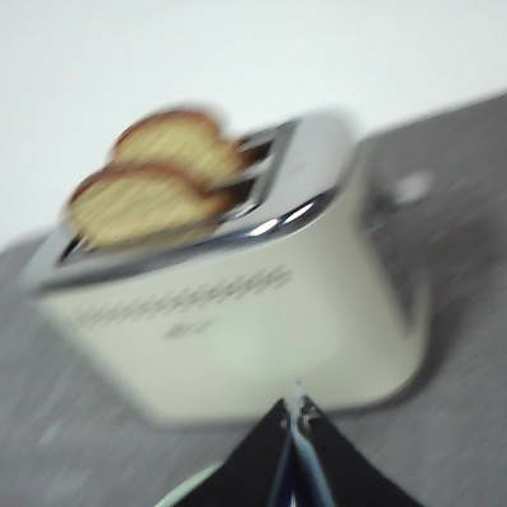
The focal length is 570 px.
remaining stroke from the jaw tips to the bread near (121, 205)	24.3cm
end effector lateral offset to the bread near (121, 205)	10.9cm to the left
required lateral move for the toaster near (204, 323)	Left
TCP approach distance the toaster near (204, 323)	22.3cm
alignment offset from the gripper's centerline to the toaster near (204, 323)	5.8cm to the left, 7.4cm down
